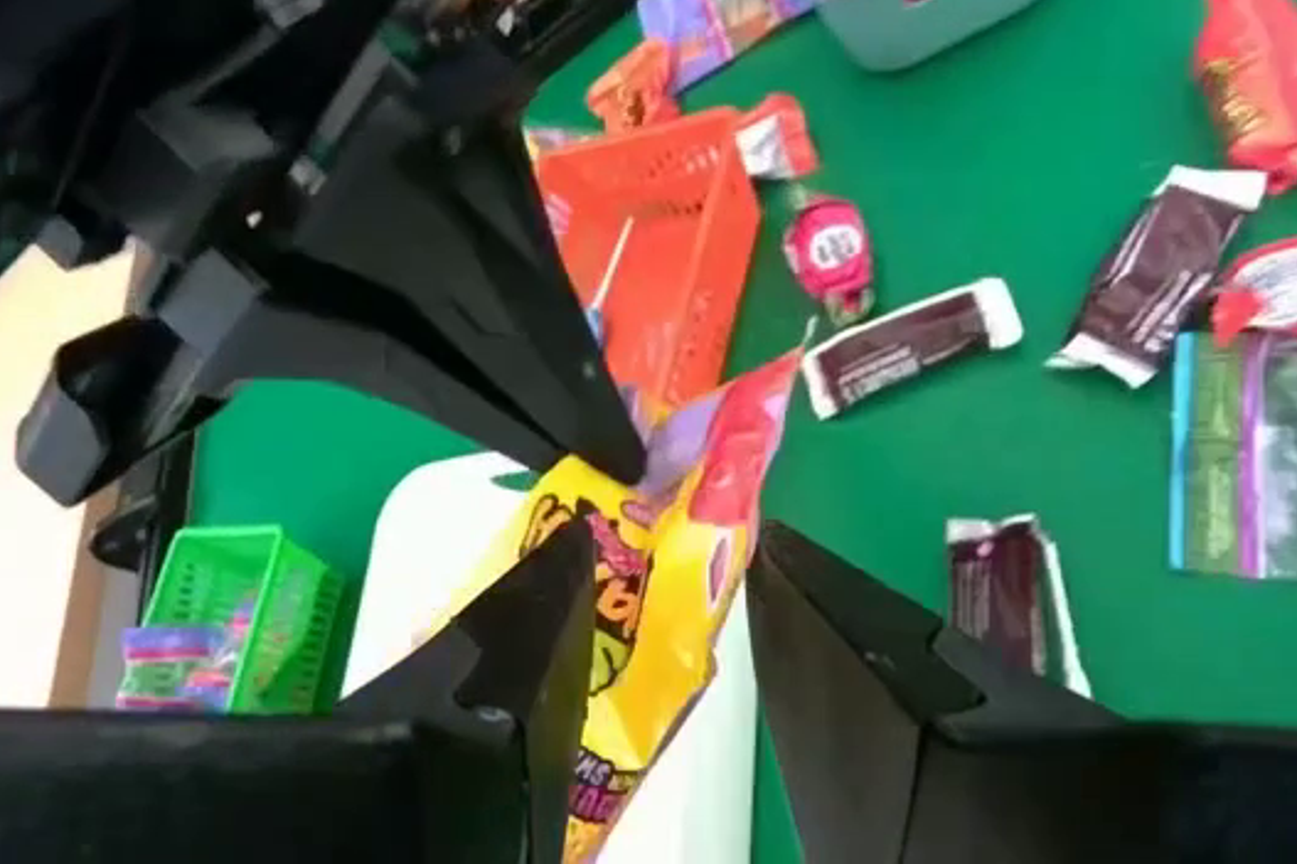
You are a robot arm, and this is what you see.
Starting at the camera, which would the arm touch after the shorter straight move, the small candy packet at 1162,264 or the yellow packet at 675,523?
the yellow packet
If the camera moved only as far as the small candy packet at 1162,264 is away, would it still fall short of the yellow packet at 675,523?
no
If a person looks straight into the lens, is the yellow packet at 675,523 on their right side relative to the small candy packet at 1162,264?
yes
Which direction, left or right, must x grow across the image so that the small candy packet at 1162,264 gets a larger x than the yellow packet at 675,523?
right
